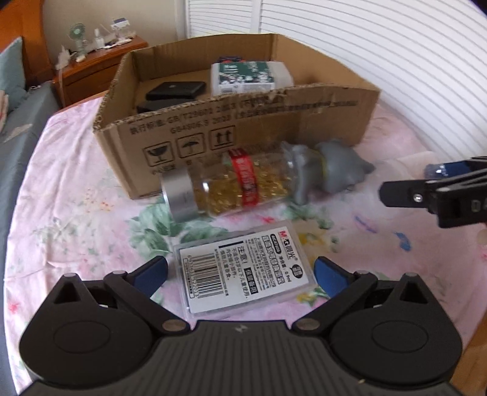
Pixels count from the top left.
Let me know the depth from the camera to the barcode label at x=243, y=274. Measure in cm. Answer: about 15.0 centimetres
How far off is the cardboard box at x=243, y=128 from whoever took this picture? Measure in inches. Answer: about 6.4 inches
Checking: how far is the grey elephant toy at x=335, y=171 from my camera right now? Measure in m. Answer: about 0.161 metres
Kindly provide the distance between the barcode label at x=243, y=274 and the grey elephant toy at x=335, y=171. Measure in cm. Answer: about 10.2 centimetres
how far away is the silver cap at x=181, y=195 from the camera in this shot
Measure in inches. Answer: about 5.6 inches
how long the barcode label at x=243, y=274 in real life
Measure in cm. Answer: about 8.8 centimetres
